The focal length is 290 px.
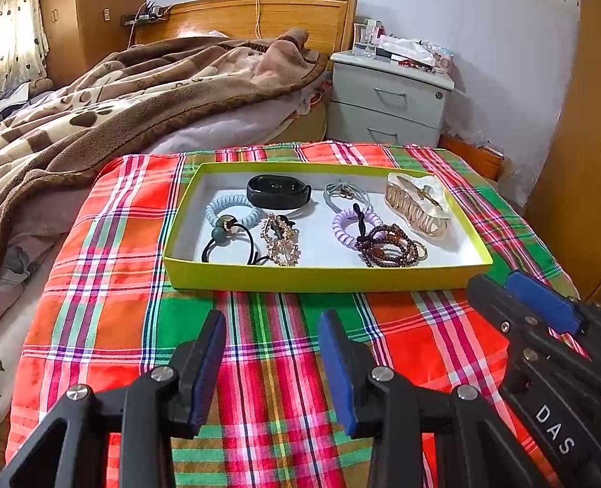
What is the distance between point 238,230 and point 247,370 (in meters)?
0.135

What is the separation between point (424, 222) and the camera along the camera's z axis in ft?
0.888

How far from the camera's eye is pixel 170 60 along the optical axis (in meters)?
0.995

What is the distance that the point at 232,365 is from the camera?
17.7cm

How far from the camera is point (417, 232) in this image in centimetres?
28.4

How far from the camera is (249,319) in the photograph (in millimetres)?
206

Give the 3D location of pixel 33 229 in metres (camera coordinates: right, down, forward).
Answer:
(-0.399, -0.021, 0.304)

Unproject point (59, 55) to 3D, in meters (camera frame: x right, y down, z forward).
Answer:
(-1.646, -1.349, 1.192)

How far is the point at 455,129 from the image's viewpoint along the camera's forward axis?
1018 mm

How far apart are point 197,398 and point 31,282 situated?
1.473 ft

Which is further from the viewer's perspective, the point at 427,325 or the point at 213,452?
the point at 427,325

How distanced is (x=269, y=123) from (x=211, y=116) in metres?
0.167

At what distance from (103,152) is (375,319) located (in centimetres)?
49.3

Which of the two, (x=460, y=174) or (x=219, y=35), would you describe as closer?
(x=460, y=174)

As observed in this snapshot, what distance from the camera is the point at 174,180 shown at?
316 millimetres

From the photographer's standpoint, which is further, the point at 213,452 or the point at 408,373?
the point at 408,373

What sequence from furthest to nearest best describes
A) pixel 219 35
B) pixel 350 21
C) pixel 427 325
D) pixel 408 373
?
pixel 219 35 → pixel 350 21 → pixel 427 325 → pixel 408 373

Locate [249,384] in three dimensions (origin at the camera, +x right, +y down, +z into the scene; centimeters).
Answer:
(-3.1, 8.9, 16.9)

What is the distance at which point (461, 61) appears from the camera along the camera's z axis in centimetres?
96.5

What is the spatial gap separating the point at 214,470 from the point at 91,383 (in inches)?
3.99

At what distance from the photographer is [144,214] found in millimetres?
275

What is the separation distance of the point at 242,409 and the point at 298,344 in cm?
6.0

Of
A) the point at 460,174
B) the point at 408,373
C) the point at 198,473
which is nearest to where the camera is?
the point at 198,473
